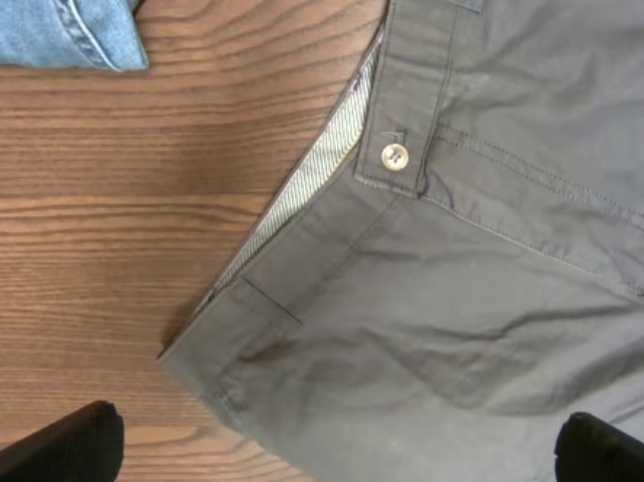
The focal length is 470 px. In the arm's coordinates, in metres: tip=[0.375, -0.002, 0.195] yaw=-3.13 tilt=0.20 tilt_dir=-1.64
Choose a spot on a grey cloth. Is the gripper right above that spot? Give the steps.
Grey cloth: at (537, 278)
Where the gripper would land: (336, 232)
Error right in the picture ≈ 0.129 m
Error up in the picture ≈ -0.028 m
Picture right, in the arm's axes = (cos(yaw), sin(yaw)) = (cos(-3.13), sin(-3.13)) = (-1.000, -0.012)
Picture up, in the arm's axes = (-sin(yaw), cos(yaw)) = (0.012, -1.000)
Move = error right × picture right + error up × picture up = 0.129 × (-1.000, -0.012) + (-0.028) × (0.012, -1.000) = (-0.129, 0.026) m
New position = tip + move = (0.375, -0.002) + (-0.129, 0.026) = (0.246, 0.024) m
Length of the move = √((-0.129)² + 0.026²) = 0.132 m
Lined up (within 0.02 m)? 0.132 ≥ 0.02, so no
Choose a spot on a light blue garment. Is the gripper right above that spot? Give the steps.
Light blue garment: at (39, 34)
Where the gripper would land: (336, 232)
Error right in the picture ≈ -0.146 m
Error up in the picture ≈ 0.105 m
Picture right, in the arm's axes = (cos(yaw), sin(yaw)) = (cos(-3.13), sin(-3.13)) = (-1.000, -0.012)
Picture up, in the arm's axes = (-sin(yaw), cos(yaw)) = (0.012, -1.000)
Move = error right × picture right + error up × picture up = -0.146 × (-1.000, -0.012) + 0.105 × (0.012, -1.000) = (0.147, -0.103) m
New position = tip + move = (0.375, -0.002) + (0.147, -0.103) = (0.522, -0.105) m
Length of the move = √(0.147² + (-0.103)²) = 0.179 m
Lined up (within 0.02 m)? 0.179 ≥ 0.02, so no
